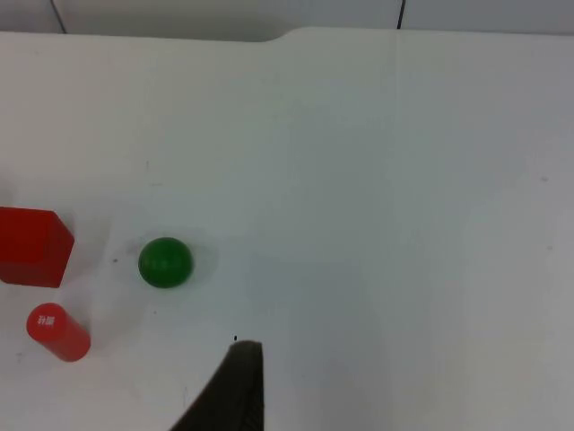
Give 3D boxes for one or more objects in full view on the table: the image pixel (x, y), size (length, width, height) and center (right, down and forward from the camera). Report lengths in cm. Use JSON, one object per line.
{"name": "red cylinder", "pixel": [48, 323], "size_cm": [2.9, 2.7, 6.0], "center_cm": [-17.1, 9.3, 41.9]}
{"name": "green ball", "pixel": [164, 262], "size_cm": [4.1, 3.5, 3.9], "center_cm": [-10.0, 4.4, 46.1]}

